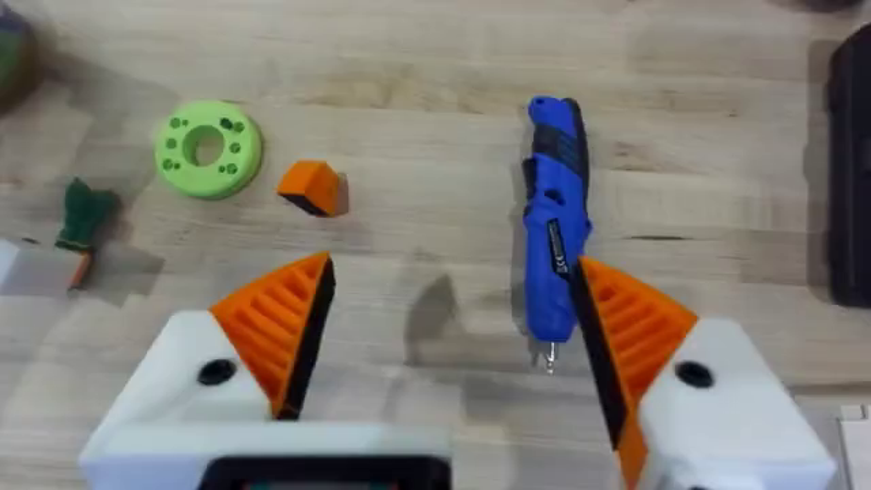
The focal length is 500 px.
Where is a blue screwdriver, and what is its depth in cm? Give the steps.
Position in the image: (558, 223)
Edges: (556, 98), (559, 344)
Span in pixels = √((559 − 556)² + (344 − 98)²) = 246 px
Actual span ≈ 20.1 cm
Distance from the camera = focal length × actual span / span in pixels = 500 × 20.1 / 246 = 40.9 cm
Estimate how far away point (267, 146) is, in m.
0.455
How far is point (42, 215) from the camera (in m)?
0.453
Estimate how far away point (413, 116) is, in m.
0.454
